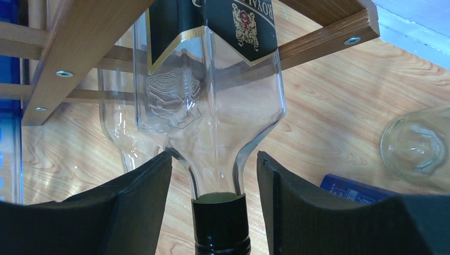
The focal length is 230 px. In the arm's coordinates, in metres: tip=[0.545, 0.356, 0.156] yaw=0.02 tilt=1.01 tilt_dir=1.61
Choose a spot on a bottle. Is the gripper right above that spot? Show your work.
Bottle: pixel (211, 105)
Spot straight below the gripper: (213, 156)
Error right in the image ≈ 0.002 m
Error up in the image ≈ 0.021 m
Image right, in the arm's axes = (cos(yaw), sin(yaw)) = (cos(0.02), sin(0.02)) = (1.000, 0.020)
Image up, in the arm's axes = (-sin(yaw), cos(yaw)) = (-0.020, 1.000)
Move = error right × image right + error up × image up = 0.002 × (1.000, 0.020) + 0.021 × (-0.020, 1.000) = (0.002, 0.021) m
Target = tip + move = (0.545, 0.356) + (0.002, 0.021) = (0.547, 0.377) m
Length of the move = √(0.002² + 0.021²) = 0.021 m
Lined up (within 0.02 m)? 0.021 ≥ 0.02, so no
